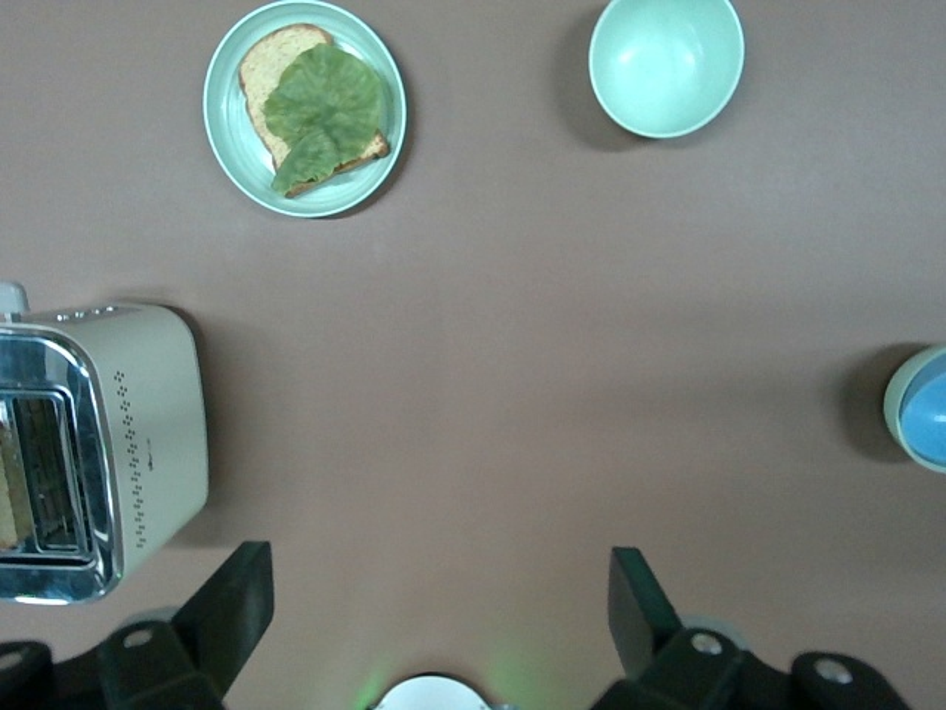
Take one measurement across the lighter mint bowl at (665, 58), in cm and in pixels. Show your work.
Physical size ≈ 13.1 cm
Edge pixels: (590, 69), (741, 69)
Size in pixels = 741 − 590 = 151 px
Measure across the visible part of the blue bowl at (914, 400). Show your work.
Physical size ≈ 10.2 cm
Edge pixels: (914, 357), (914, 459)
Size in pixels = 459 − 357 = 102 px
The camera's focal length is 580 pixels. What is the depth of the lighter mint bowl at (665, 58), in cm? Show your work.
Depth = focal length × physical size ÷ size in pixels = 580 × 13.1 ÷ 151 = 50.3 cm
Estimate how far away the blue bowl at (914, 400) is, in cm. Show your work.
Depth = focal length × physical size ÷ size in pixels = 580 × 10.2 ÷ 102 = 58.0 cm
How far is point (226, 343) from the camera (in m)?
0.628
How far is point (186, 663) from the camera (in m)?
0.094
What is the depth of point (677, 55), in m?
0.539
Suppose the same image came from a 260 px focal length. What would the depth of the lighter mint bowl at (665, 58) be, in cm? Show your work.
Depth = focal length × physical size ÷ size in pixels = 260 × 13.1 ÷ 151 = 22.6 cm
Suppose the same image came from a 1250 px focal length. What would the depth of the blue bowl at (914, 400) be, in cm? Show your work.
Depth = focal length × physical size ÷ size in pixels = 1250 × 10.2 ÷ 102 = 125.0 cm
